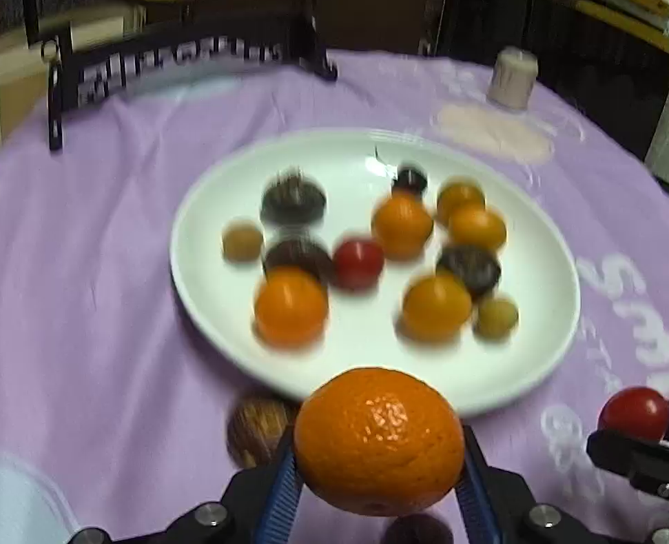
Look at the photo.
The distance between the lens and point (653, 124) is 1.262 metres.
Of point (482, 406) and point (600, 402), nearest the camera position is point (482, 406).
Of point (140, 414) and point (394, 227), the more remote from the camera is point (394, 227).
